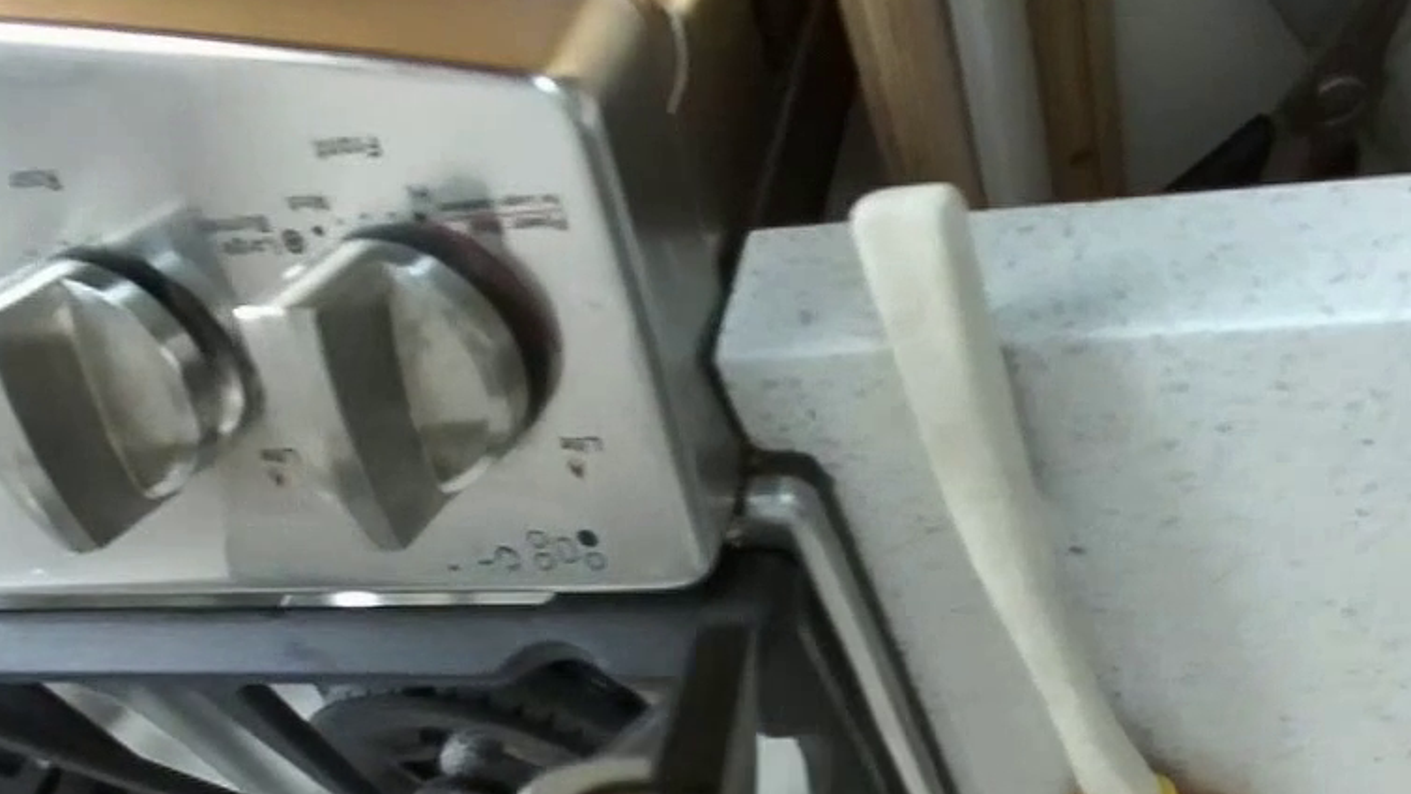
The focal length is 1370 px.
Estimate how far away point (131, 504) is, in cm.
27.7
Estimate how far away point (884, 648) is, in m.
0.345
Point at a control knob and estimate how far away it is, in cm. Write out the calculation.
Location: (392, 367)
Endpoints: (296, 277), (482, 472)
Size in pixels = sqrt((482 - 296)^2 + (472 - 277)^2) = 269 px
True size: about 4.9 cm
Distance = focal length * true size / size in pixels = 1370 * 4.9 / 269 = 25.0 cm
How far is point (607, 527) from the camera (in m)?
0.280
